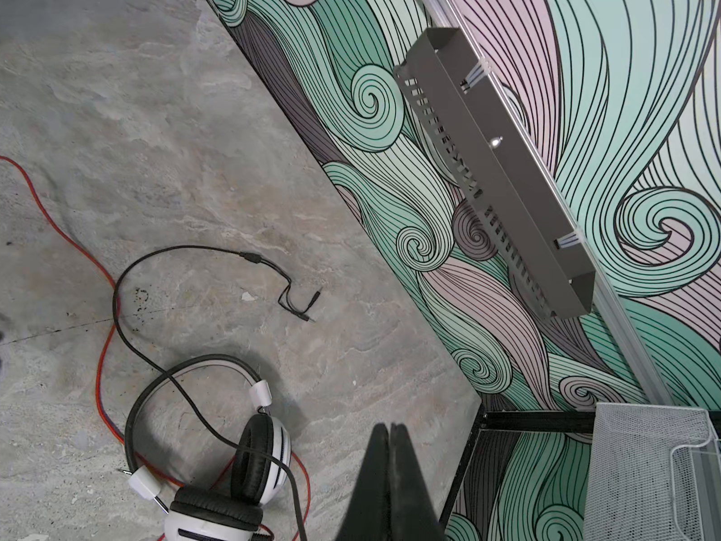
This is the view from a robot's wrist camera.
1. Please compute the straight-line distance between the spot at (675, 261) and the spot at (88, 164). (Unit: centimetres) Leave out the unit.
87.0
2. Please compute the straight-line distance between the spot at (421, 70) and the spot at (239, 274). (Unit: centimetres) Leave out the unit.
40.6
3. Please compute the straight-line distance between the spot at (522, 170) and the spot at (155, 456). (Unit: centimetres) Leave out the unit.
62.9
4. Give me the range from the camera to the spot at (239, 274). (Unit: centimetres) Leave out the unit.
54.1
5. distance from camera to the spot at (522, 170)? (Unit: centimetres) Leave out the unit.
45.2
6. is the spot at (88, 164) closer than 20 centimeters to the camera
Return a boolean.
false
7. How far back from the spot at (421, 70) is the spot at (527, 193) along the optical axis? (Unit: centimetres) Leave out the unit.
9.5
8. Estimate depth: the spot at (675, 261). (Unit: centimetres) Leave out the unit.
41.4
